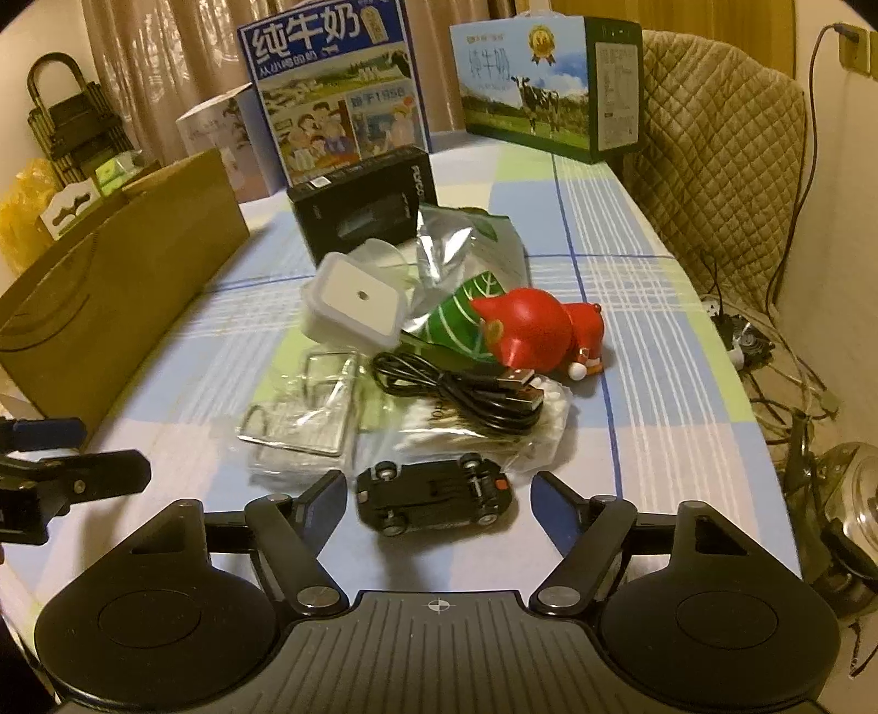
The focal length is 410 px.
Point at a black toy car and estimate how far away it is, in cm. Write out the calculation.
Pixel: (437, 494)
Edge pixels: (357, 502), (509, 485)
Size in pixels = sqrt((509 - 357)^2 + (502 - 485)^2) = 153 px
Real size: about 6.6 cm
Distance = focal length * real size / size in pixels = 410 * 6.6 / 153 = 17.7 cm
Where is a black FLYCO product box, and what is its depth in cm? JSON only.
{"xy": [361, 201], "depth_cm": 32.5}
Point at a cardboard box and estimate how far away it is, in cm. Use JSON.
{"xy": [123, 291], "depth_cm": 28.7}
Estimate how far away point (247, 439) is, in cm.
18.3
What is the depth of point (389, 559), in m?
0.171
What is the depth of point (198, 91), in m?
1.210
